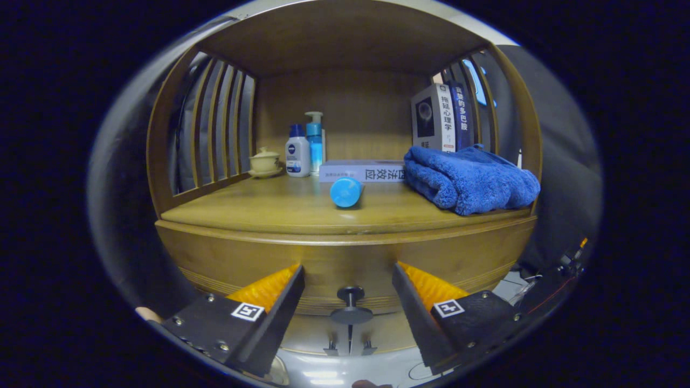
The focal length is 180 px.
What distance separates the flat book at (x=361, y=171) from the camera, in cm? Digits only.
32.1

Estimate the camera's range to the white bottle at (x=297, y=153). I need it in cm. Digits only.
37.0

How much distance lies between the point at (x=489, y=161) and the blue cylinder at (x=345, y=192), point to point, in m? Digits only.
0.241

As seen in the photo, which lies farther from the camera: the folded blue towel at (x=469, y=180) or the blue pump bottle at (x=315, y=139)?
blue pump bottle

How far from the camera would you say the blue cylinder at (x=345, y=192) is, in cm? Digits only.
18.0

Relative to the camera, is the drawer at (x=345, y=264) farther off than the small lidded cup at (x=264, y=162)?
no

